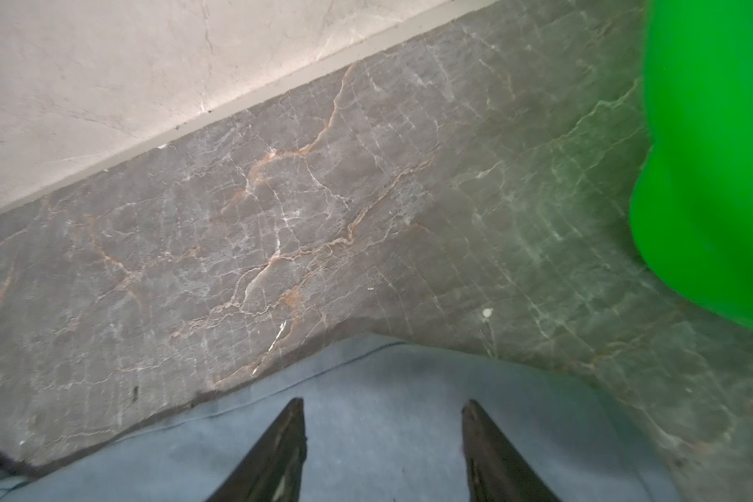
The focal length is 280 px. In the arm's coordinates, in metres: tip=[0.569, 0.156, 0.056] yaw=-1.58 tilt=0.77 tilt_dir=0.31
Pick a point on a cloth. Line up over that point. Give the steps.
Cloth: at (382, 438)
Going straight down, the gripper lands at: (408, 387)
Gap right in the image ≈ -0.013 m
Gap up in the image ≈ -0.021 m
Image right, in the arm's axes = (cos(yaw), sin(yaw)) = (cos(-1.58), sin(-1.58)) = (-0.009, -1.000)
Image up, in the arm's axes = (-sin(yaw), cos(yaw)) = (1.000, -0.009)
Move = gap right * image right + gap up * image up = -0.013 * (-0.009, -1.000) + (-0.021) * (1.000, -0.009) = (-0.021, 0.013) m
Target = tip + move = (0.569, 0.156) + (-0.021, 0.013) = (0.548, 0.169) m
Length of the move = sqrt((-0.021)^2 + 0.013^2) = 0.025 m
Lined up to begin with (within 0.02 m)? 0.025 >= 0.02, so no
